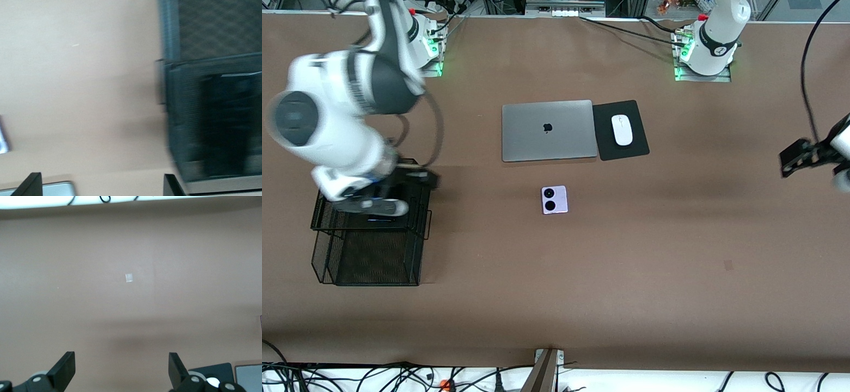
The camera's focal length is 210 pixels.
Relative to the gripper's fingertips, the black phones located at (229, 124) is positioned 0.174 metres right, 0.014 metres up and 0.138 metres forward.
